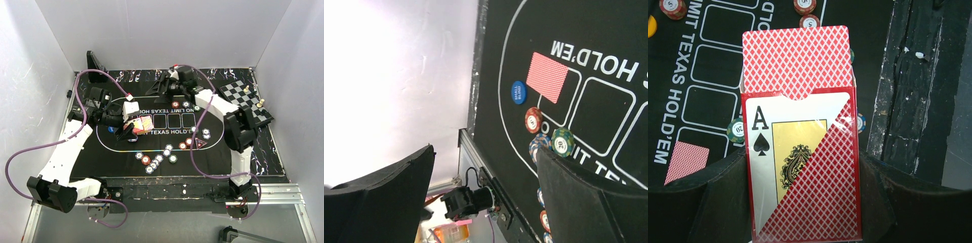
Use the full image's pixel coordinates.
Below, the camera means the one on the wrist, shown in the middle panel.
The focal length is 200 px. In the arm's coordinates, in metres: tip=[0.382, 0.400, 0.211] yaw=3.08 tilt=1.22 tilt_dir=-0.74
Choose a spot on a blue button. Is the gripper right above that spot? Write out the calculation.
Blue button: at (519, 92)
Going straight down, the gripper lands at: (633, 124)
Offset right in the image ≈ -0.222 m
Offset up in the image ≈ 0.021 m
Image right, in the arm's axes = (cos(yaw), sin(yaw)) = (cos(3.08), sin(3.08)) = (-0.998, 0.062)
Image up, in the arm's axes = (-sin(yaw), cos(yaw)) = (-0.062, -0.998)
Move = offset right × image right + offset up × image up = -0.222 × (-0.998, 0.062) + 0.021 × (-0.062, -0.998) = (0.220, -0.035) m
Goal = tip + move = (0.382, 0.400) + (0.220, -0.035) = (0.602, 0.365) m
Distance to move = √(0.220² + (-0.035)²) = 0.223 m
Lined up (within 0.02 m)? 0.223 ≥ 0.02, so no
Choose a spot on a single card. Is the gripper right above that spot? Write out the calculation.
Single card: at (547, 77)
Going straight down, the gripper lands at: (633, 124)
Offset right in the image ≈ -0.148 m
Offset up in the image ≈ 0.053 m
Image right, in the arm's axes = (cos(yaw), sin(yaw)) = (cos(3.08), sin(3.08)) = (-0.998, 0.062)
Image up, in the arm's axes = (-sin(yaw), cos(yaw)) = (-0.062, -0.998)
Move = offset right × image right + offset up × image up = -0.148 × (-0.998, 0.062) + 0.053 × (-0.062, -0.998) = (0.144, -0.062) m
Goal = tip + move = (0.382, 0.400) + (0.144, -0.062) = (0.526, 0.338) m
Distance to move = √(0.144² + (-0.062)²) = 0.157 m
Lined up (within 0.02 m)? 0.157 ≥ 0.02, so no
